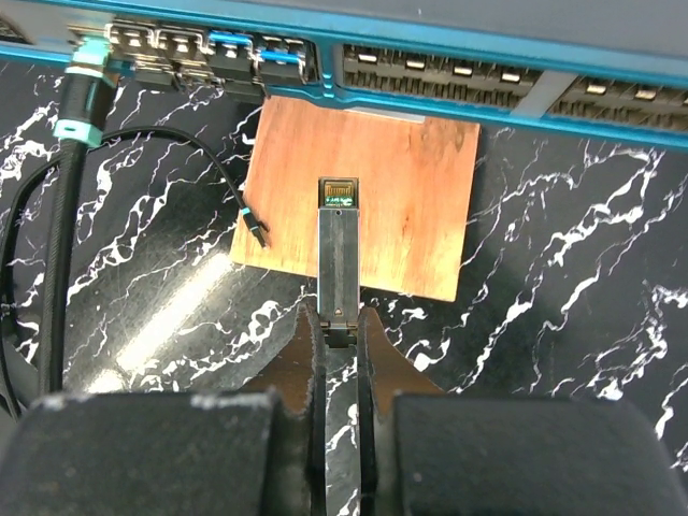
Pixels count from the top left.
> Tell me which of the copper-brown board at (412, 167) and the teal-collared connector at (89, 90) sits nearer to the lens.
That would be the teal-collared connector.
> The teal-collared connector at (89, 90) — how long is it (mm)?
35 mm end to end.
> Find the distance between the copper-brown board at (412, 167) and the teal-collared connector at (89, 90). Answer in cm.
They're about 32.7 cm apart.
